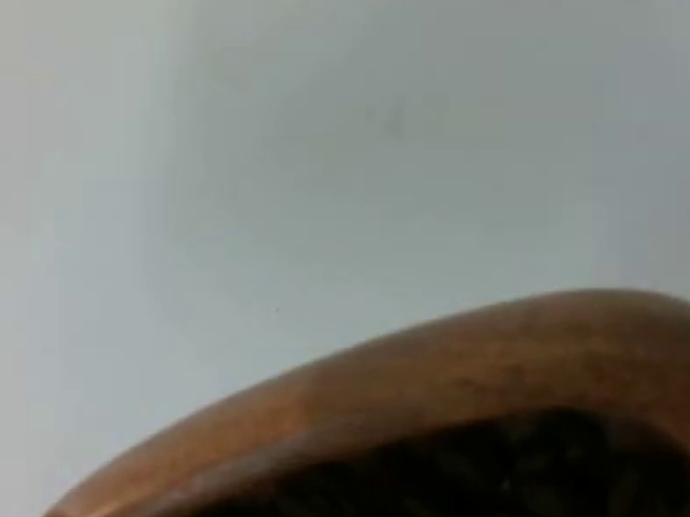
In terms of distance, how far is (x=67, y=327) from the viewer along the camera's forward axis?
0.268 metres

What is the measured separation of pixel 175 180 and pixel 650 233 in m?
0.113

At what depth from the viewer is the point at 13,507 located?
270 millimetres

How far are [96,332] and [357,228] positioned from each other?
0.070 metres

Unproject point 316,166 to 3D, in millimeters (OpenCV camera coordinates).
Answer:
(-7, -22, 260)

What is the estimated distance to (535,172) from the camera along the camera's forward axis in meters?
0.253

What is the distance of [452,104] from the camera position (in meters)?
0.256

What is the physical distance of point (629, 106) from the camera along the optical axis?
0.823ft

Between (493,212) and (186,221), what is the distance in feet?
0.244

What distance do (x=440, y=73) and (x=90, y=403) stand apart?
11.7cm

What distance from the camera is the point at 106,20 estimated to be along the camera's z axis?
0.874 ft

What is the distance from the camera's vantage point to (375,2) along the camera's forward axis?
25.8 cm

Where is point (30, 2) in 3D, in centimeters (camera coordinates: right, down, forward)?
(-7.5, -6.1, 26.9)

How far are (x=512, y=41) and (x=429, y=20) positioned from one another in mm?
20

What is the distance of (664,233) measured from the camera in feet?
0.820

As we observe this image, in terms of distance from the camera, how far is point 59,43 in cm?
26.8

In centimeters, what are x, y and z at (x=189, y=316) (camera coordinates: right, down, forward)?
(-3.8, 1.4, 26.4)
